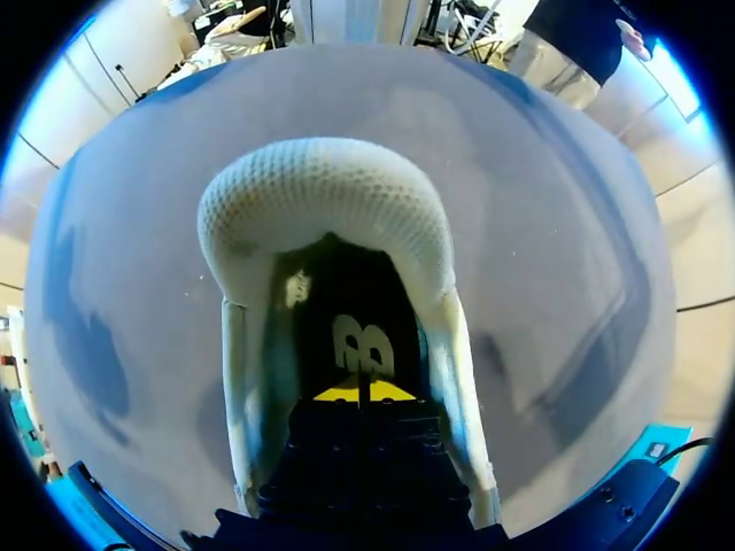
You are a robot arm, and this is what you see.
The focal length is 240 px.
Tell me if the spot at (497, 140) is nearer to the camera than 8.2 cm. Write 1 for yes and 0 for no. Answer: 0
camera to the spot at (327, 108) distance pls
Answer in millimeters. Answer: ~171 mm
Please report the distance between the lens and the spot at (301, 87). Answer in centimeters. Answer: ~17.6 cm
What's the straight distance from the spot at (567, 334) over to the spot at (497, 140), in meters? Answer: ~0.191 m
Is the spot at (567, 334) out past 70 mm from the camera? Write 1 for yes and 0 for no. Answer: 1
